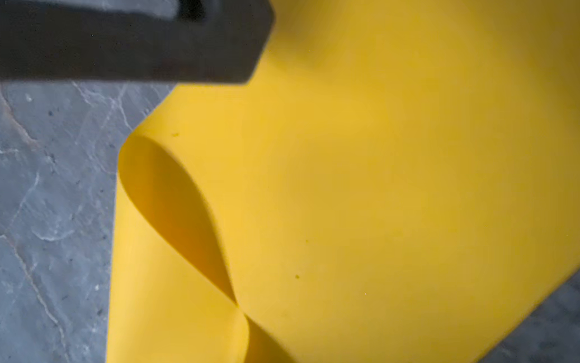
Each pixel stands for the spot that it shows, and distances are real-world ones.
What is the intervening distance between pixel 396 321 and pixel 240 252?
4.0cm

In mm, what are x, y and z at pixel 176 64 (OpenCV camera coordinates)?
(-20, -19, 62)

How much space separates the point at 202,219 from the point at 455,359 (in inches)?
2.61

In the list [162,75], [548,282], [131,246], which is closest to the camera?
[162,75]

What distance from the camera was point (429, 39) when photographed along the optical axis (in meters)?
0.09

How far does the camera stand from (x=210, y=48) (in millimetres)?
66

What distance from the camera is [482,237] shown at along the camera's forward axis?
86 millimetres

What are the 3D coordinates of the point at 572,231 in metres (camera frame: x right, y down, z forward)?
(0.055, 0.009, 0.083)

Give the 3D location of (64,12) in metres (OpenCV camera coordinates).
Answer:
(-0.030, -0.021, 0.046)

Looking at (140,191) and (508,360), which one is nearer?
(508,360)

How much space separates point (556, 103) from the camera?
0.08 meters

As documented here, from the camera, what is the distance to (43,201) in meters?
0.12

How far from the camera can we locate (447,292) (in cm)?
8.6

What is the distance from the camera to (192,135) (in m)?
0.10

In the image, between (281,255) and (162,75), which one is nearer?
(162,75)

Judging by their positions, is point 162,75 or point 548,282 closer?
point 162,75

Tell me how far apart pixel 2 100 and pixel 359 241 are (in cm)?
13.4

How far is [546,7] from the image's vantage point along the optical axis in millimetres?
87

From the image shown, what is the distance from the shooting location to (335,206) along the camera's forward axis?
0.306 feet

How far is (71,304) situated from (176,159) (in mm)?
57

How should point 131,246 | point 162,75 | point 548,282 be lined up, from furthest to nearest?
point 131,246
point 548,282
point 162,75

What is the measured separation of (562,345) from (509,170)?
0.112ft
